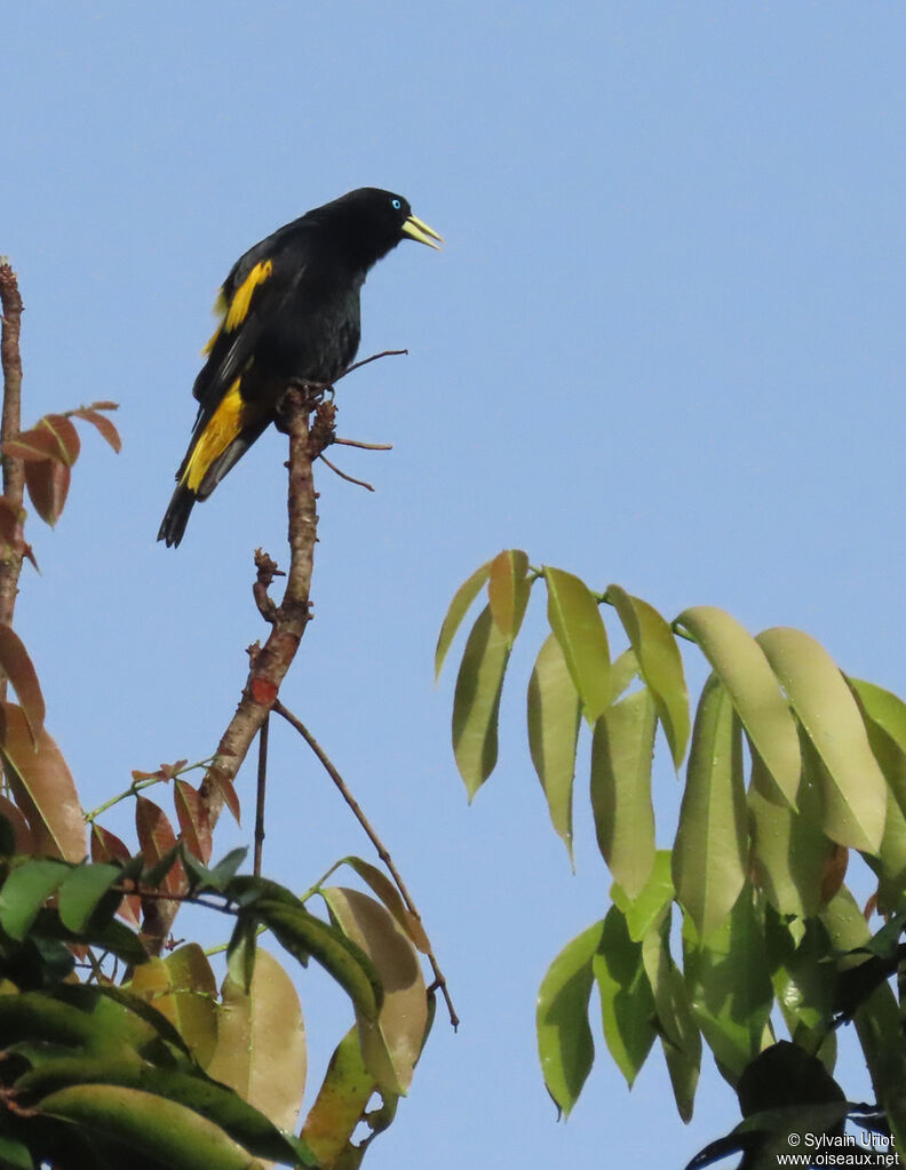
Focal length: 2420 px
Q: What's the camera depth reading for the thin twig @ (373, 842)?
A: around 1.53 m
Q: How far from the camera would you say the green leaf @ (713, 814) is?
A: around 1.44 m
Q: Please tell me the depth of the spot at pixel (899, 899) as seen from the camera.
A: around 1.46 m
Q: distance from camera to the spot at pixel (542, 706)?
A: around 1.46 m
